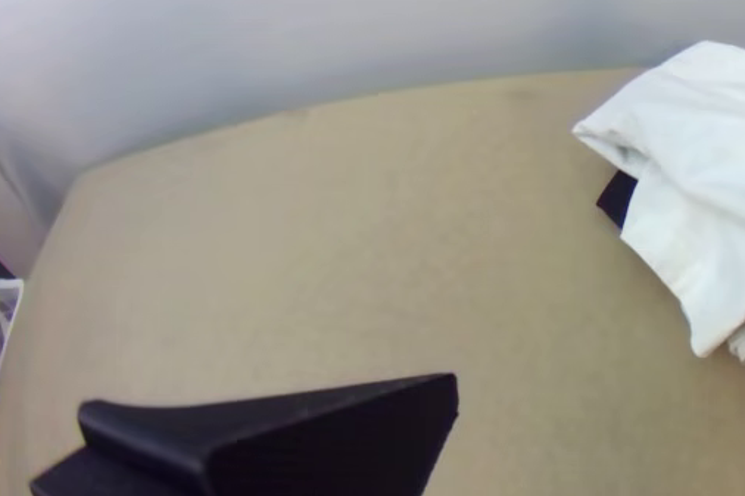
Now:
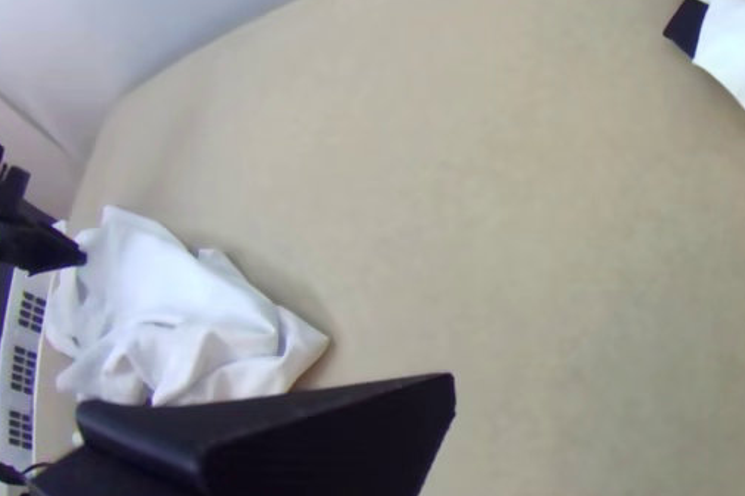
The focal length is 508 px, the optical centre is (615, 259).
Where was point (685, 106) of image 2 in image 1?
[612, 272]
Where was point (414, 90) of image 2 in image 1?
[373, 235]
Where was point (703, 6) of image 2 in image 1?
[632, 181]
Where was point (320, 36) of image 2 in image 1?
[286, 161]
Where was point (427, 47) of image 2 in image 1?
[386, 194]
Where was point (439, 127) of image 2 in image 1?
[395, 275]
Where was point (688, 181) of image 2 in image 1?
[611, 341]
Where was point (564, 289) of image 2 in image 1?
[504, 431]
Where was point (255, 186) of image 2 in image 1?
[221, 301]
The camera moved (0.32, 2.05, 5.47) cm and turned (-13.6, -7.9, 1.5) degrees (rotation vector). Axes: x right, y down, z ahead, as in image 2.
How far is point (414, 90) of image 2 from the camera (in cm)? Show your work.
In image 1: (373, 235)
Lens distortion: too large to triangulate
Depth ≈ 37.7 cm
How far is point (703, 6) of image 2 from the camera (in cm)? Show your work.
In image 1: (632, 181)
Lens distortion: too large to triangulate
Depth ≈ 32.8 cm
